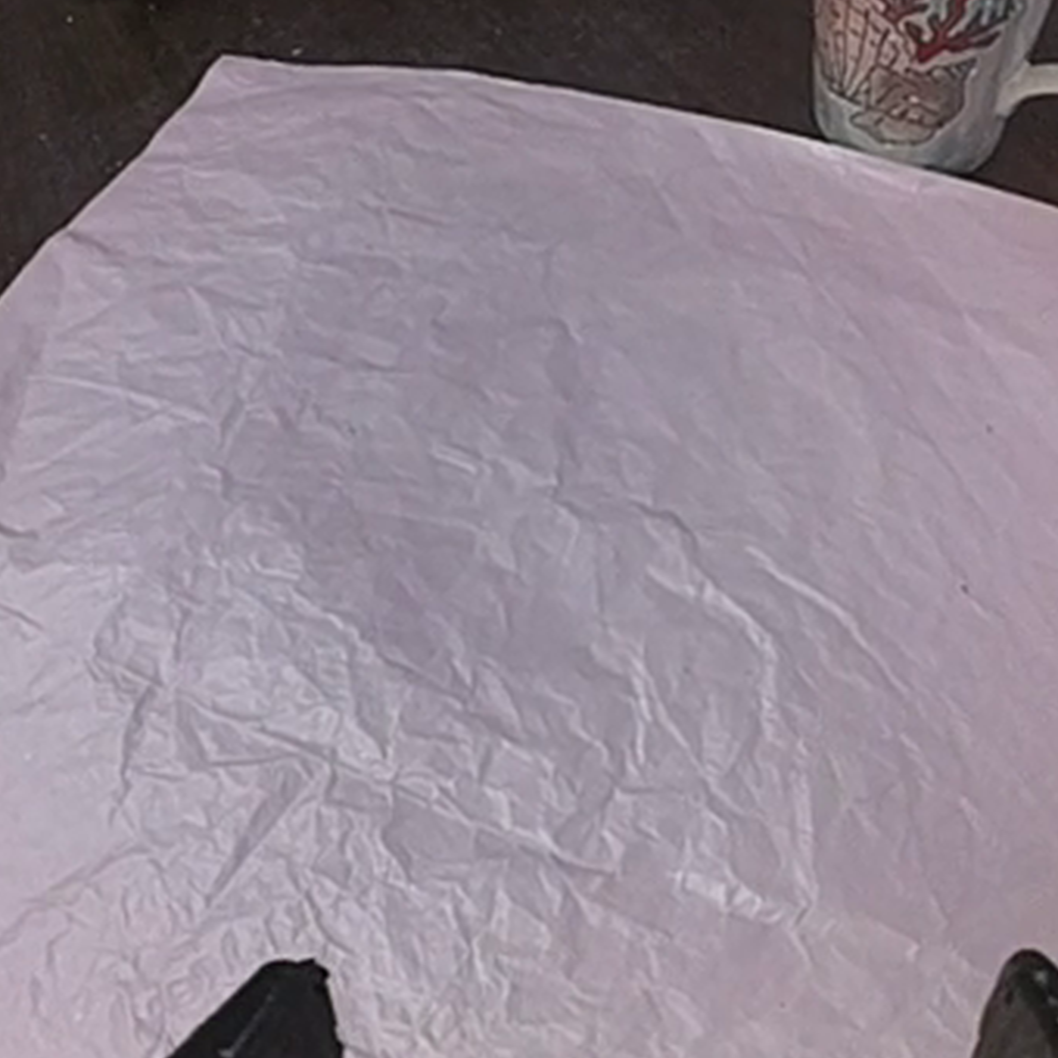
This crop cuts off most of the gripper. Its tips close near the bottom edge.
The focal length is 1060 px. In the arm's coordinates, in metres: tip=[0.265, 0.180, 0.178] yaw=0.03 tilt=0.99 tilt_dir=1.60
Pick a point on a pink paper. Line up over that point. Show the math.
Pink paper: pixel (651, 586)
Going straight down, the gripper lands at: (654, 1044)
Offset right in the picture ≈ 0.001 m
Offset up in the picture ≈ 0.126 m
Picture right, in the arm's axes = (cos(yaw), sin(yaw)) = (cos(0.03), sin(0.03)) = (1.000, 0.030)
Picture up, in the arm's axes = (-sin(yaw), cos(yaw)) = (-0.030, 1.000)
Move = offset right × picture right + offset up × picture up = 0.001 × (1.000, 0.030) + 0.126 × (-0.030, 1.000) = (-0.003, 0.126) m
Target = tip + move = (0.265, 0.180) + (-0.003, 0.126) = (0.262, 0.306) m
Length of the move = √((-0.003)² + 0.126²) = 0.126 m
Already lined up (within 0.02 m)? 0.126 ≥ 0.02, so no
